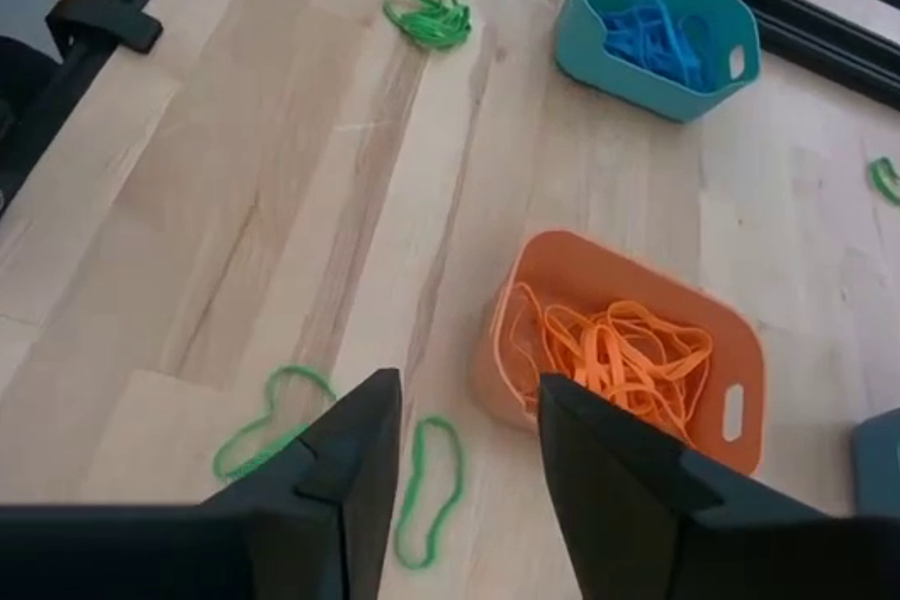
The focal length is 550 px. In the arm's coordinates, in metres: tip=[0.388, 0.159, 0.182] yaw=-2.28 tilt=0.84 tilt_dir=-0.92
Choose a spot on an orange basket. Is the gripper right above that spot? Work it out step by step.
Orange basket: pixel (578, 276)
Spot straight below the gripper: (357, 496)
Offset right in the image ≈ 0.117 m
Offset up in the image ≈ 0.122 m
Image right, in the arm's axes = (cos(yaw), sin(yaw)) = (cos(-2.28), sin(-2.28)) = (-0.651, -0.759)
Image up, in the arm's axes = (-sin(yaw), cos(yaw)) = (0.759, -0.651)
Move = offset right · image right + offset up · image up = 0.117 · (-0.651, -0.759) + 0.122 · (0.759, -0.651) = (0.016, -0.168) m
Goal = tip + move = (0.388, 0.159) + (0.016, -0.168) = (0.404, -0.009) m
Distance to move = √(0.016² + (-0.168)²) = 0.169 m
Lined up (within 0.02 m)? 0.169 ≥ 0.02, so no
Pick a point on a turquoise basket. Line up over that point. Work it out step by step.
Turquoise basket: pixel (593, 67)
Spot straight below the gripper: (357, 496)
Offset right in the image ≈ 0.159 m
Offset up in the image ≈ 0.312 m
Image right, in the arm's axes = (cos(yaw), sin(yaw)) = (cos(-2.28), sin(-2.28)) = (-0.651, -0.759)
Image up, in the arm's axes = (-sin(yaw), cos(yaw)) = (0.759, -0.651)
Move = offset right · image right + offset up · image up = 0.159 · (-0.651, -0.759) + 0.312 · (0.759, -0.651) = (0.133, -0.324) m
Goal = tip + move = (0.388, 0.159) + (0.133, -0.324) = (0.521, -0.165) m
Distance to move = √(0.133² + (-0.324)²) = 0.350 m
Lined up before moving (within 0.02 m)? 0.350 ≥ 0.02, so no
